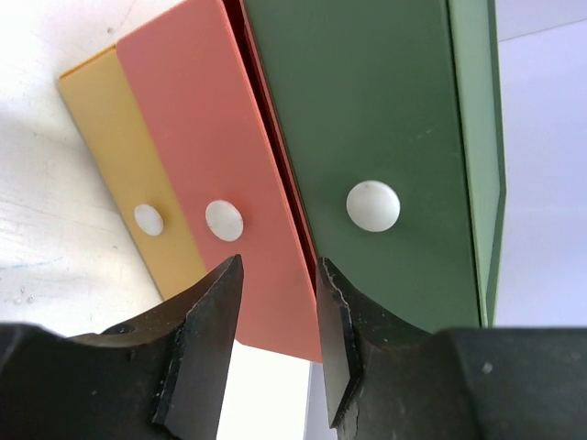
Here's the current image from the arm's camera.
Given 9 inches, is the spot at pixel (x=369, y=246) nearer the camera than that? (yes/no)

Yes

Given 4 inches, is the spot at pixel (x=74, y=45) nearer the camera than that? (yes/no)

No

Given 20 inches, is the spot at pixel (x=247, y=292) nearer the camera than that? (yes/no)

Yes

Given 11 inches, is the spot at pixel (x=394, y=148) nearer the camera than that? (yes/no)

Yes

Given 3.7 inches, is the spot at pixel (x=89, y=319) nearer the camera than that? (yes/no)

No

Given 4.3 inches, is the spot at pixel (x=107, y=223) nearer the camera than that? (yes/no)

No

